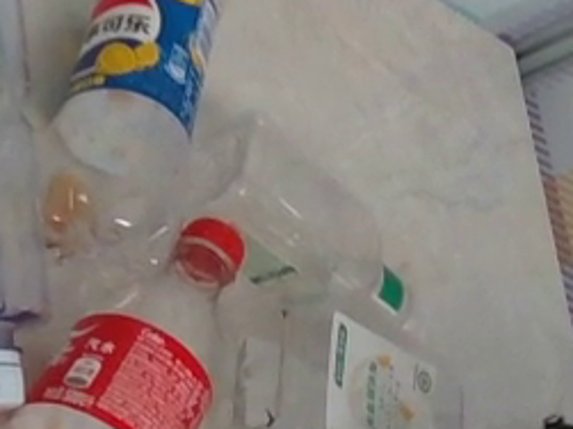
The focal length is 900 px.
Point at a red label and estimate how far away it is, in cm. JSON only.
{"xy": [124, 370], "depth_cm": 31.5}
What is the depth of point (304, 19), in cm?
57.3
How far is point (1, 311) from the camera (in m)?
0.295
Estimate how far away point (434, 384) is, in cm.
46.8
